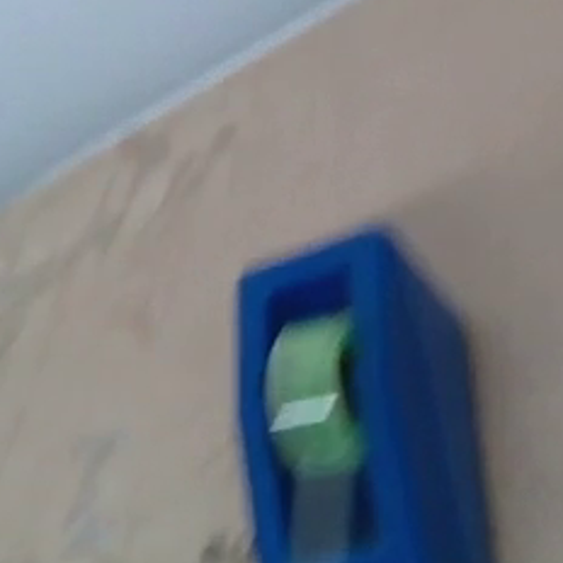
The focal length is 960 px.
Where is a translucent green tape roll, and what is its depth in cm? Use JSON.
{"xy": [314, 428], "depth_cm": 26.9}
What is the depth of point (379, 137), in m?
0.437
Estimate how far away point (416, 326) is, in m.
0.301
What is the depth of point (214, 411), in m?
0.386
